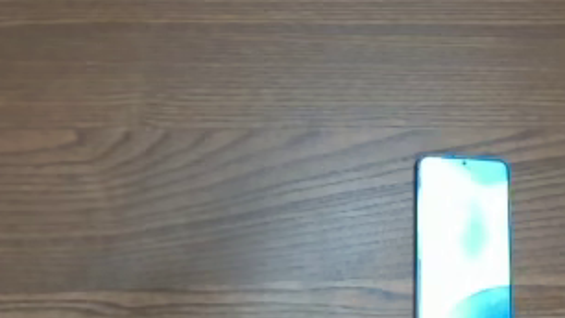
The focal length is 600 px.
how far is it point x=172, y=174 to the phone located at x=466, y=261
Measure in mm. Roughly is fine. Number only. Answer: 234
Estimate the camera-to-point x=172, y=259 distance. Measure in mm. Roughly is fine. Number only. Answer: 447
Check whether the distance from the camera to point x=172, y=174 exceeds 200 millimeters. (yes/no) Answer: Yes
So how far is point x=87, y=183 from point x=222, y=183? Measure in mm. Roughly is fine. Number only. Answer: 100
